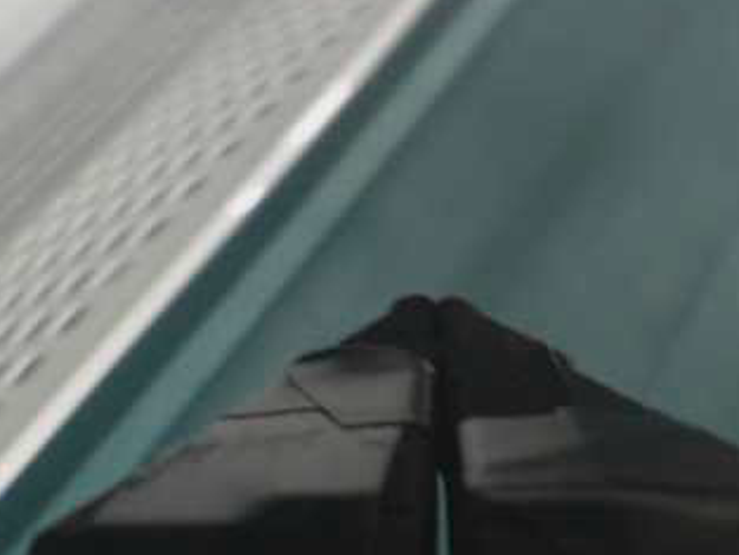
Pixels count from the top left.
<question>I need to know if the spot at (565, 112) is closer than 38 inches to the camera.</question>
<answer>yep</answer>
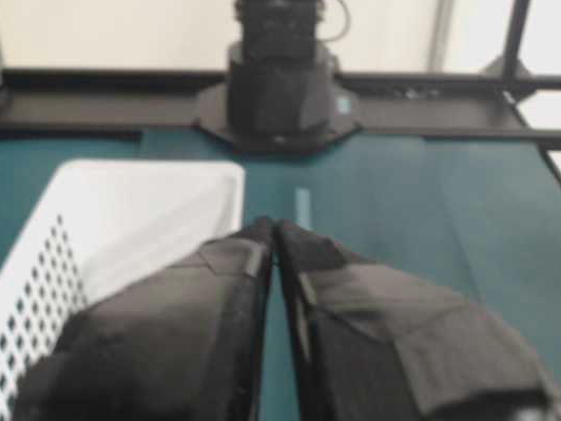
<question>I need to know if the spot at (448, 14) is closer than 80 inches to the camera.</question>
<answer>yep</answer>
